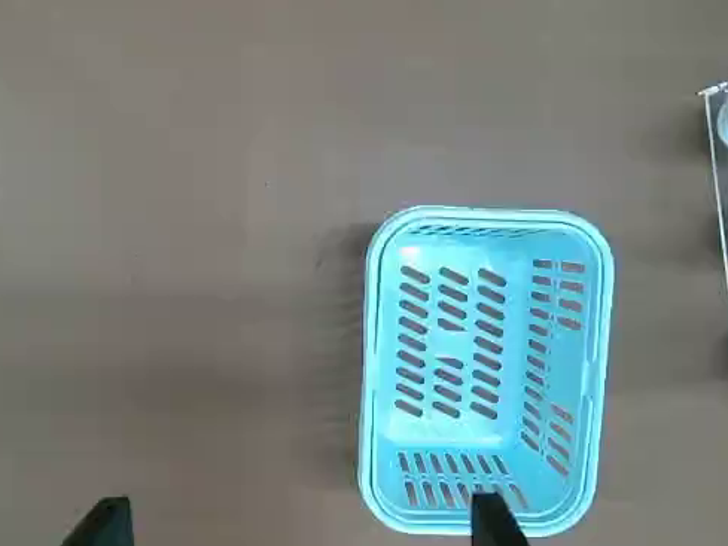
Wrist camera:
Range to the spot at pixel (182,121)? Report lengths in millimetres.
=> About 596 mm from the camera.
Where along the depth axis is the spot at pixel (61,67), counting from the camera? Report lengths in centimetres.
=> 58.6 cm or so.
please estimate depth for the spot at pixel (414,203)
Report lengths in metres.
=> It's about 0.613 m away.
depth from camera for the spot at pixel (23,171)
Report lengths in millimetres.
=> 590 mm from the camera.
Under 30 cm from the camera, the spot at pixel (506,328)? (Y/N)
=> N
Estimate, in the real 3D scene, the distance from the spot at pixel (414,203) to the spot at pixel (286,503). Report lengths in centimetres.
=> I'd say 35.6 cm.
